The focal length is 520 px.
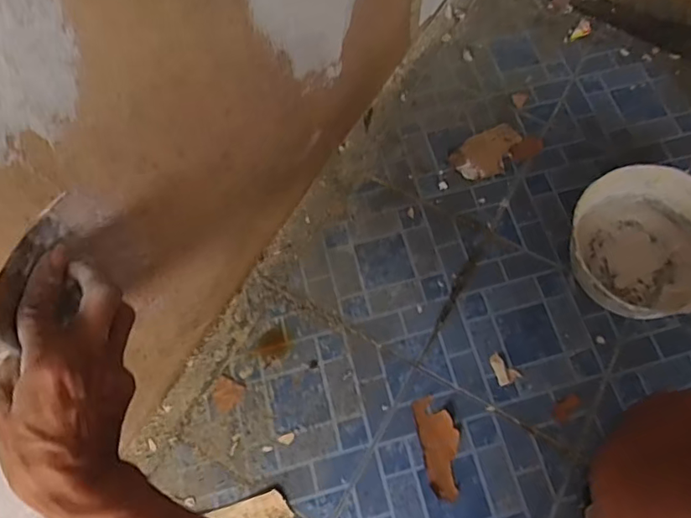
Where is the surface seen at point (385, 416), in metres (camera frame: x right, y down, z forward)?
(0.046, 0.179, 0.595)

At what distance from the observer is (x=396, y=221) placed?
692 mm

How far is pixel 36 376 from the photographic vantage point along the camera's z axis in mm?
325

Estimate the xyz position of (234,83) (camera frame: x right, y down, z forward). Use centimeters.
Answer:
(-9.7, -15.5, 47.3)

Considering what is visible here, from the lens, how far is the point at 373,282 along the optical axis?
660 mm

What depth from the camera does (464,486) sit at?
22.01 inches

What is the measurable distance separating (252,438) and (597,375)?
40.4 cm

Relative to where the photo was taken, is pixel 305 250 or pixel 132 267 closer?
pixel 132 267

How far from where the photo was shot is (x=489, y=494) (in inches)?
21.84

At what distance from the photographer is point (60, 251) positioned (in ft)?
1.25

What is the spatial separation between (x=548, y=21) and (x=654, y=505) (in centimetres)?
80.9

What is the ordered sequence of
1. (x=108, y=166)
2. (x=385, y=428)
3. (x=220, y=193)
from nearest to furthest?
(x=108, y=166) < (x=220, y=193) < (x=385, y=428)

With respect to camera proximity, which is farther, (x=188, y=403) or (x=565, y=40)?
(x=565, y=40)

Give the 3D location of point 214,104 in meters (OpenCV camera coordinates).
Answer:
(-0.111, -0.133, 0.461)

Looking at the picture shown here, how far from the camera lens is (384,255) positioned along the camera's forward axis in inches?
26.56

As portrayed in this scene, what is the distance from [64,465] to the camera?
0.32 m

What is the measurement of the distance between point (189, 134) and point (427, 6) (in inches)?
20.85

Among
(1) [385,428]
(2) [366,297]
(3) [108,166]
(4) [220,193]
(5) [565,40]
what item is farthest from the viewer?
(5) [565,40]

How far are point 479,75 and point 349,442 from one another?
556mm

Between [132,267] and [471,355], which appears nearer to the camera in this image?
[132,267]

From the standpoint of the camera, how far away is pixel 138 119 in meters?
0.40

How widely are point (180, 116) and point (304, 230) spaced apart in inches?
11.18

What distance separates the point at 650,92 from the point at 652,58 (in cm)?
6.9
